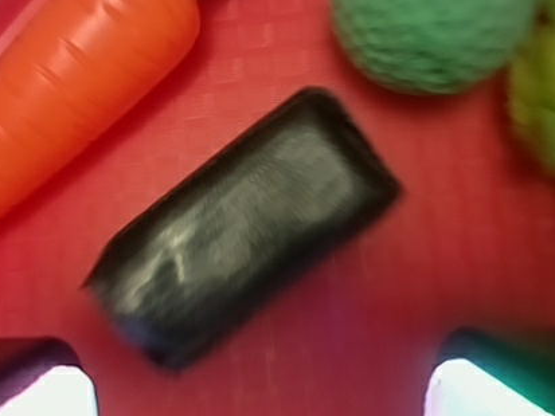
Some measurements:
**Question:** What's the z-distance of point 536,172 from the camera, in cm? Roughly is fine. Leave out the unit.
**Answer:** 11

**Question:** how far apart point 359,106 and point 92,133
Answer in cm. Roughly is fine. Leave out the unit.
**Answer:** 6

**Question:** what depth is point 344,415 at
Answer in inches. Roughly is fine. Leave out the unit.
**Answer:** 4

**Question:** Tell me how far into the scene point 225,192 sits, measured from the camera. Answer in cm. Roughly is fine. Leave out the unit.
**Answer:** 7

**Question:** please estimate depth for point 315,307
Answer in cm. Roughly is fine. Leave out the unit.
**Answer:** 11

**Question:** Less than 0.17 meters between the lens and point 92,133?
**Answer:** yes

